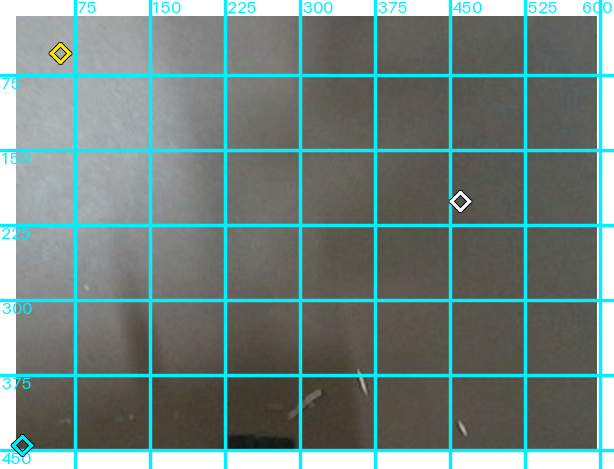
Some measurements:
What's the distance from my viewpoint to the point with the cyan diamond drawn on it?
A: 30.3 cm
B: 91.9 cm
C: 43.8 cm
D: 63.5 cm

A

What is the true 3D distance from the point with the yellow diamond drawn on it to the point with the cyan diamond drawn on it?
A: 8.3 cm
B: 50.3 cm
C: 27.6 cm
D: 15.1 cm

D

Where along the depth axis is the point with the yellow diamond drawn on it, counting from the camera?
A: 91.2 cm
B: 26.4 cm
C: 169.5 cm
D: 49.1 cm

B

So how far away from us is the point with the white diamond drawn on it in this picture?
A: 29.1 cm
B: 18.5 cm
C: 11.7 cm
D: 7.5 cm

A

